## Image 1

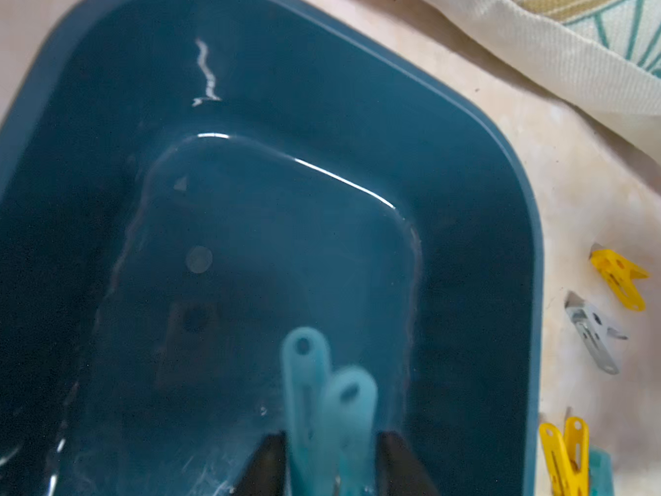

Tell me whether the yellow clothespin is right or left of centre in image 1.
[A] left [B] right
B
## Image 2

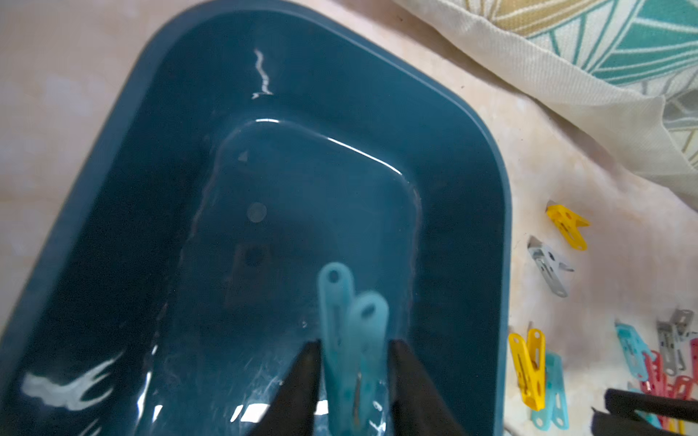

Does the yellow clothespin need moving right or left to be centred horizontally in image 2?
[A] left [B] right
A
